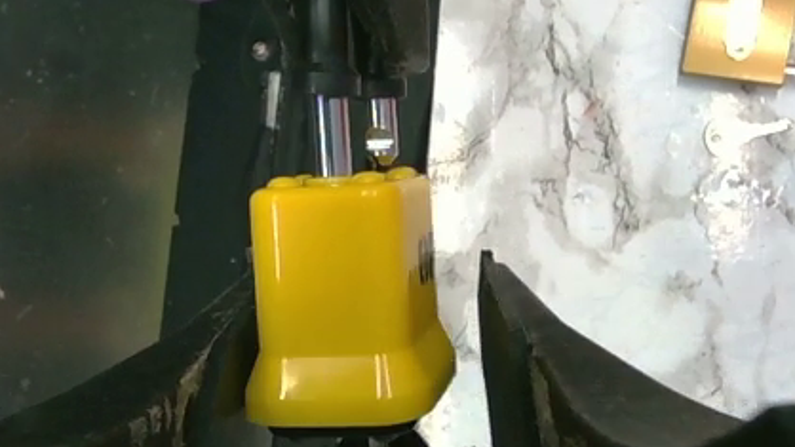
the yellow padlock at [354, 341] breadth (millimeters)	26
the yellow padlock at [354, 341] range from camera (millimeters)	103
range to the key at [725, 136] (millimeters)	391
